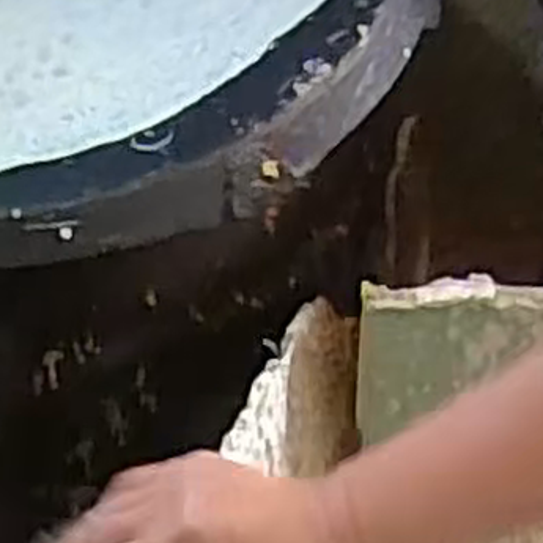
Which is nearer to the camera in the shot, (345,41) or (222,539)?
(222,539)

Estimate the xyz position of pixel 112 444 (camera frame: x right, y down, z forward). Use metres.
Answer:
(-0.137, 0.149, 1.024)

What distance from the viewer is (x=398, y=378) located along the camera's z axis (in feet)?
2.835

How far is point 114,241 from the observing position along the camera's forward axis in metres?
0.780

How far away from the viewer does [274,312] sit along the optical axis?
0.985 metres

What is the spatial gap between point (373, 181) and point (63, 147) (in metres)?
0.487

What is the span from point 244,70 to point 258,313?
0.715ft

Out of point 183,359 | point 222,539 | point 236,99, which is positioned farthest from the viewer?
point 183,359

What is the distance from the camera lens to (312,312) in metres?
0.873

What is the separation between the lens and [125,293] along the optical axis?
2.946ft

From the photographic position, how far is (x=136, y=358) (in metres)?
0.955

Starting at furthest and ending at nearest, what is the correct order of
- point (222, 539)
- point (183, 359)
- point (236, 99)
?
point (183, 359)
point (236, 99)
point (222, 539)

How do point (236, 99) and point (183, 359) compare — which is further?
point (183, 359)

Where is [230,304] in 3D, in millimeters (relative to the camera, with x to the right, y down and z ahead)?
(-33, 26, 938)

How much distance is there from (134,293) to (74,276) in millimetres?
53

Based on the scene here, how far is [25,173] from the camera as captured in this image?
773 mm

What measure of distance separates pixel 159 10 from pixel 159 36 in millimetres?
30

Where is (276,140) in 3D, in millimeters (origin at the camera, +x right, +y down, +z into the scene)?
(3, -89, 806)

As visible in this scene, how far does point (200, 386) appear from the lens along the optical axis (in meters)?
0.994

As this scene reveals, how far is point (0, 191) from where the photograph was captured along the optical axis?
76.6 centimetres

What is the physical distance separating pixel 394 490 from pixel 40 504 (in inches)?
25.92

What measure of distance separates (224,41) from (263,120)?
78 mm
